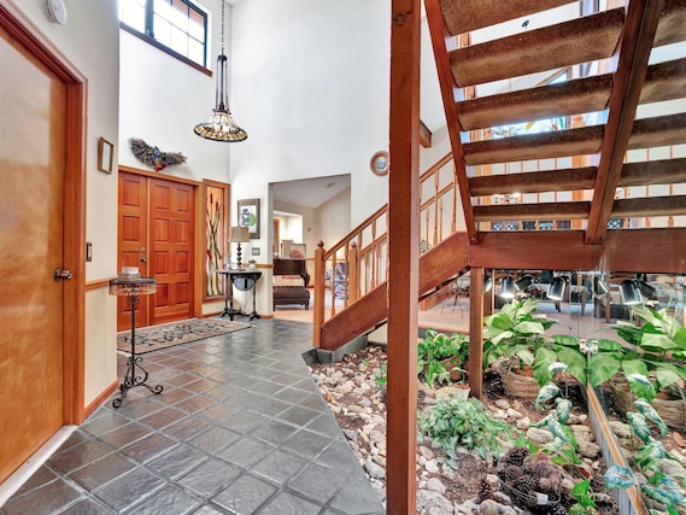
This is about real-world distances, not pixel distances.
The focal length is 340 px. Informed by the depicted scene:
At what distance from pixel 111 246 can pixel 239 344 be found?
1729mm

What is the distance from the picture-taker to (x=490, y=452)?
1998 millimetres

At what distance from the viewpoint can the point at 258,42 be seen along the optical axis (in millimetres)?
5302

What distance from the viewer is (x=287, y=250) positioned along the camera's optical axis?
8384 mm

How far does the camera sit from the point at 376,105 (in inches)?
172

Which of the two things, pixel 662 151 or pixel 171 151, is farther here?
pixel 171 151

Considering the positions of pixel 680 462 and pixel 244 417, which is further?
pixel 244 417

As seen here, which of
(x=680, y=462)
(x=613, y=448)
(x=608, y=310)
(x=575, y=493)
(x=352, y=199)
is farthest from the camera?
(x=352, y=199)

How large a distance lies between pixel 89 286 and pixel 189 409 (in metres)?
0.95

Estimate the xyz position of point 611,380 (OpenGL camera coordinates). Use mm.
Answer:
(1543, -706, -2004)

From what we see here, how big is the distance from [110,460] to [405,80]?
2071mm

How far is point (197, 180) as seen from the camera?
16.3 feet

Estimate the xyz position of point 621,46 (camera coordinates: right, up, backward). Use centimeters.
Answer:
(118, 90, -148)

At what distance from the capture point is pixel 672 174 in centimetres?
148

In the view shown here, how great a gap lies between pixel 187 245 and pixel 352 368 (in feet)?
10.2

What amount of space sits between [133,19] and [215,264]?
3.34m

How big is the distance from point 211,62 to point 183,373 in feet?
15.6

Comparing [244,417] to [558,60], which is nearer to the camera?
[558,60]

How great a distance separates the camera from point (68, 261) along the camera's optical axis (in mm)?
1858

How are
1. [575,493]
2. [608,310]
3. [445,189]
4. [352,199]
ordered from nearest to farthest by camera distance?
[575,493], [608,310], [445,189], [352,199]

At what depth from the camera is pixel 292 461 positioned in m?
1.62

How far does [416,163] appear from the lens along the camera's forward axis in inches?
47.5

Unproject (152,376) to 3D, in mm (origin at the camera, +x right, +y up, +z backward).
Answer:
(-1488, -930, -2657)
